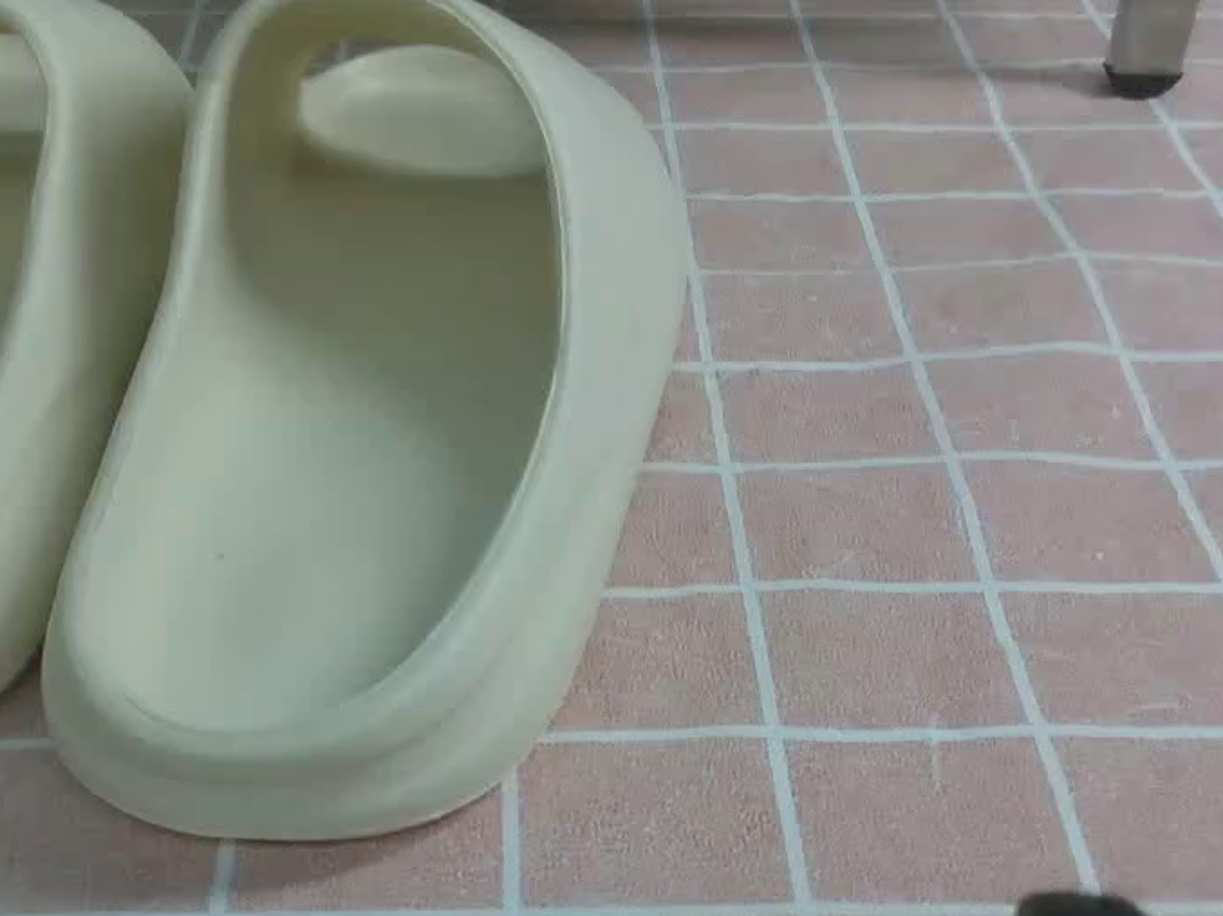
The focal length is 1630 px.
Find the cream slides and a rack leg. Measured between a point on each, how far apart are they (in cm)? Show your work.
Cream slides: at (338, 463), depth ≈ 33.4 cm
Rack leg: at (1144, 29), depth ≈ 48.4 cm
Difference in the image plane ≈ 26.3 cm
Depth difference = 48.4 - 33.4 = 15.0 cm
Total distance = √(difference in the image plane² + depth difference²) = √(26.3² + 15.0²) = 30.3 cm
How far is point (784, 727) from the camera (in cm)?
30.8
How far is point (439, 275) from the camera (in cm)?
36.3
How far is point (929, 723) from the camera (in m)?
0.306
